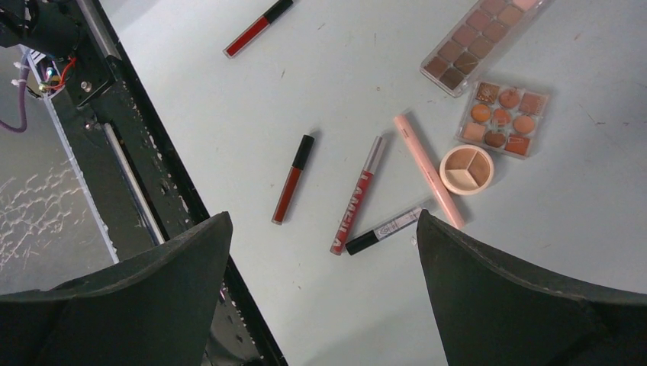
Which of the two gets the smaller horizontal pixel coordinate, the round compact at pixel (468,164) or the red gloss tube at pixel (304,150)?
the red gloss tube
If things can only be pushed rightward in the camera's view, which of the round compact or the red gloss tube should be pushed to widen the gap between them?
the round compact
